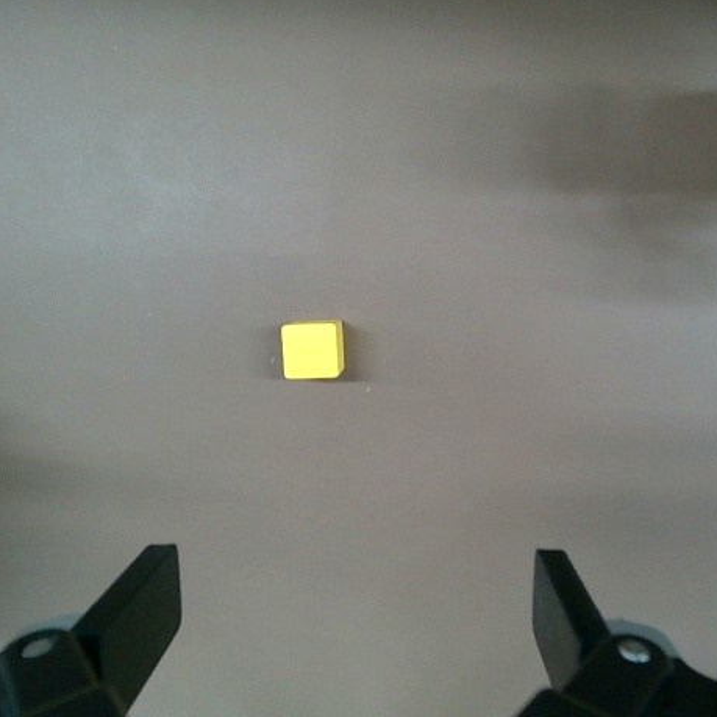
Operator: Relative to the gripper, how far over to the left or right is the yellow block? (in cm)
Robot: It comes to 6.6 cm left.
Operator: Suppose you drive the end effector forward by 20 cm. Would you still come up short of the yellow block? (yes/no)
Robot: Yes.
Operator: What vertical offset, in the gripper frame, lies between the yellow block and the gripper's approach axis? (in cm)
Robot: Just 1.0 cm up.
